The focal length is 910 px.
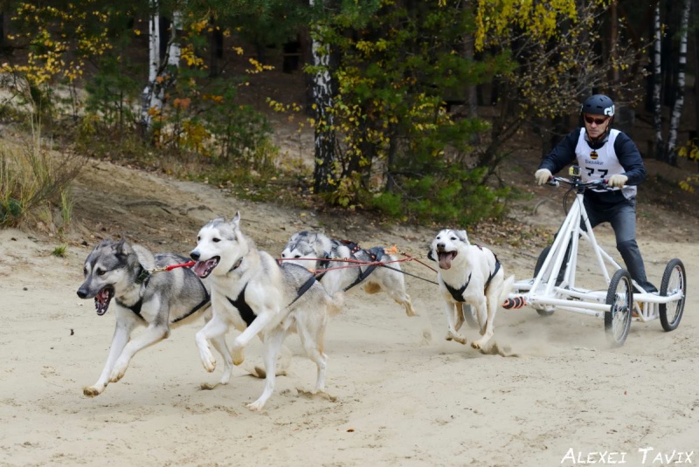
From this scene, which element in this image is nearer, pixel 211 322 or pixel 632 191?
pixel 211 322

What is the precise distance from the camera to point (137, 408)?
246 inches

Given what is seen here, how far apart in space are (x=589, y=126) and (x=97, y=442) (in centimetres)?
526

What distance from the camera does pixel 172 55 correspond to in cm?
1786

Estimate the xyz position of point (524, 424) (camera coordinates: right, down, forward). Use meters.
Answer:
(1.11, 1.21, 5.76)

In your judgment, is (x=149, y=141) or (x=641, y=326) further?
(x=149, y=141)

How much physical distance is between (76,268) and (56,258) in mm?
292

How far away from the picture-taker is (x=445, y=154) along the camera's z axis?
15250mm

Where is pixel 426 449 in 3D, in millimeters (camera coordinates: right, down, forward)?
(461, 1292, 5434)

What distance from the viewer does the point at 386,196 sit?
13.3 m

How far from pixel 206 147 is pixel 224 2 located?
681 cm

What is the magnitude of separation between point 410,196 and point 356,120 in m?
1.44

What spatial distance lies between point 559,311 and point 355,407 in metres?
4.33

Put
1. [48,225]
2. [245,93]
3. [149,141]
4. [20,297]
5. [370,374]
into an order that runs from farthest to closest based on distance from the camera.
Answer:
[245,93] → [149,141] → [48,225] → [20,297] → [370,374]

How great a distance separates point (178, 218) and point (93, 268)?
6.48 m

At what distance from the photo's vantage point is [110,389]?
6.73 m

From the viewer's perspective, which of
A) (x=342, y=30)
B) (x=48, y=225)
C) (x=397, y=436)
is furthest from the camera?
(x=342, y=30)

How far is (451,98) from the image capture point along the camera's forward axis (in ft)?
52.6

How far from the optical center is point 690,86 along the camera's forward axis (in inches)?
1417

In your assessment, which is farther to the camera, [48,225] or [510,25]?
[510,25]

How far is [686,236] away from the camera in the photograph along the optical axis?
58.3 ft

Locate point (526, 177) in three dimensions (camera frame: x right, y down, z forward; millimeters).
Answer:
(3942, -1246, 20297)

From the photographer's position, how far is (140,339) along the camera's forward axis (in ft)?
20.5
